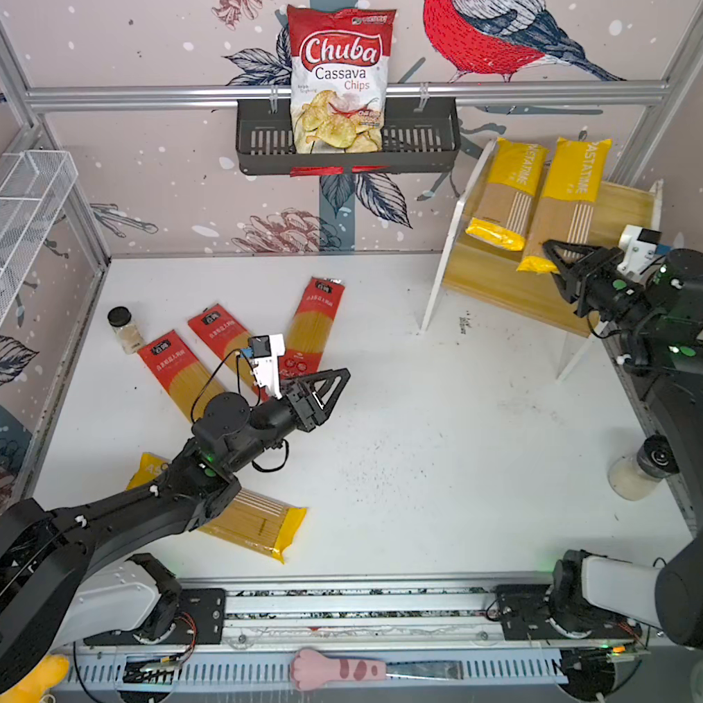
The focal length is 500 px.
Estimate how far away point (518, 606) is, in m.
0.747
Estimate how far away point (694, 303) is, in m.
0.561
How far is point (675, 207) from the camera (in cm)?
94.8
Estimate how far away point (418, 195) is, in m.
1.169
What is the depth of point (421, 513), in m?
0.846
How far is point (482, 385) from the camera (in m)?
1.001
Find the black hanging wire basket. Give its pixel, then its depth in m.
(421, 135), 0.959 m
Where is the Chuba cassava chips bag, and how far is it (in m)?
(340, 57), 0.855 m
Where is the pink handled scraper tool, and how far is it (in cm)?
(309, 669), 68.1 cm
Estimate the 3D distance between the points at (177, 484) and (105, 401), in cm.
47.1
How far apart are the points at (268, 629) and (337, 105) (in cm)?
84.2
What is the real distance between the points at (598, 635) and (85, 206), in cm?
125.2
